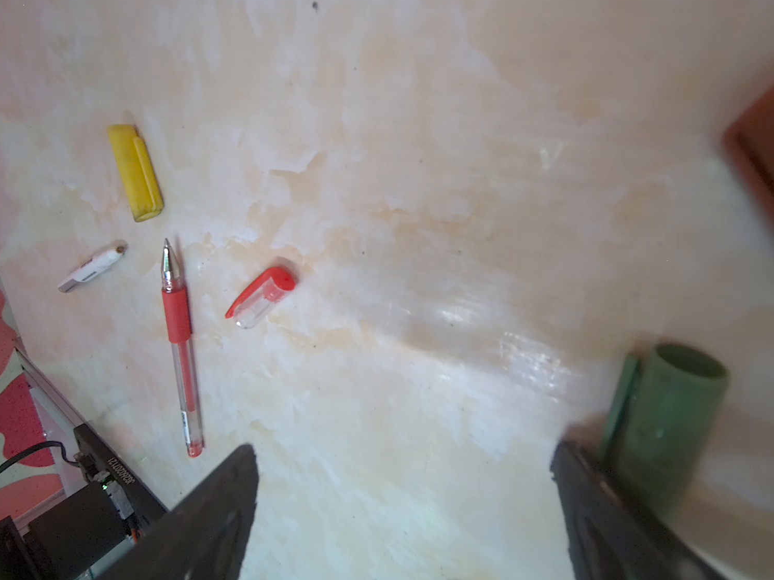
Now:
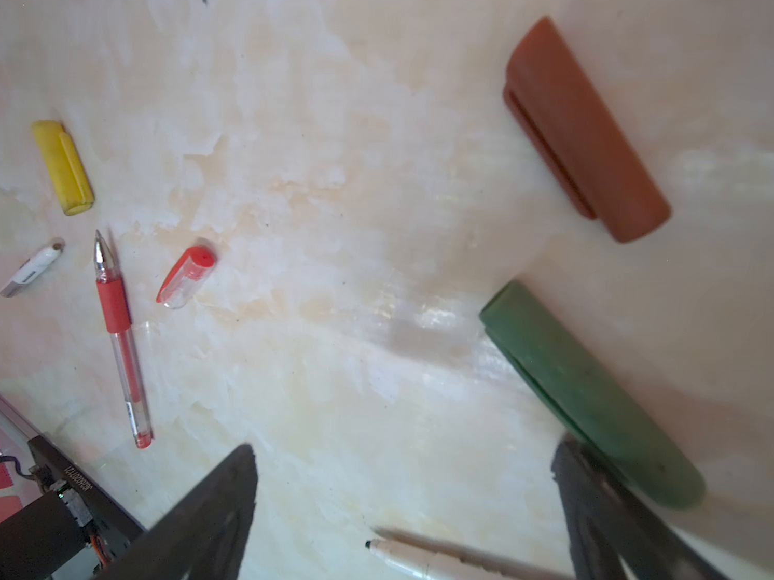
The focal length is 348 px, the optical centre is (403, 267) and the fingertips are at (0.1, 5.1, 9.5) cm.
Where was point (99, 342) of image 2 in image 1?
[155, 346]
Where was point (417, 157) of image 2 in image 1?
[573, 197]
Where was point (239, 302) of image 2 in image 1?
[319, 328]
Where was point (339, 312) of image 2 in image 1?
[441, 355]
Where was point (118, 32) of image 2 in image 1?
[208, 36]
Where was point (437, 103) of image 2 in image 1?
[612, 137]
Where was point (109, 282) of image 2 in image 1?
[174, 292]
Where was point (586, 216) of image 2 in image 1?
out of view
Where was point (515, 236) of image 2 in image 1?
[700, 300]
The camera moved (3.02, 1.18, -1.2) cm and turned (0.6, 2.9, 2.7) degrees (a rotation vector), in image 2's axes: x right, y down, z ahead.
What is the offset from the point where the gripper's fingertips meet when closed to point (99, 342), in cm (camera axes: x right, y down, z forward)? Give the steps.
In image 1: (155, 346)
Lens distortion: small
Without the rotation = (155, 346) rotated by (-0.6, -2.9, -2.7) degrees = (131, 365)
Parallax in x = 131 − 99 = 32 px
Pixels from centre = 131 − 403 = -272 px
Depth = (focal length × move right − pixels from centre × move ahead) ÷ parallax = (348 × 3.02 − (-272) × (-1.2)) ÷ 32 = (1050.96 − 326.4) ÷ 32 = 724.56 ÷ 32 = 22.6 cm
Right of the camera ≈ -19.7 cm
Down from the camera ≈ 4.6 cm
From the fingertips = (right, down, depth) − fingertips = (-19.7, 4.6, 22.6) − (0.1, 5.1, 9.5) = (-19.8, -0.5, 13.1) cm
Is that point where the fingertips would close? no
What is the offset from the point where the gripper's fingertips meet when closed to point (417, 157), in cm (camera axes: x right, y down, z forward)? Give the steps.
In image 1: (573, 197)
Lens distortion: small
Without the rotation = (573, 197) rotated by (-0.6, -2.9, -2.7) degrees = (548, 195)
Parallax in x = 548 − 417 = 131 px
Pixels from centre = 548 − 403 = 145 px
Depth = (focal length × move right − pixels from centre × move ahead) ÷ parallax = (348 × 3.02 − 145 × (-1.2)) ÷ 131 = (1050.96 − (-174)) ÷ 131 = 1224.96 ÷ 131 = 9.4 cm
Right of the camera ≈ 0.4 cm
Down from the camera ≈ -2.7 cm
From the fingertips = (right, down, depth) − fingertips = (0.4, -2.7, 9.4) − (0.1, 5.1, 9.5) = (0.3, -7.8, -0.1) cm
Is that point where the fingertips would close? no
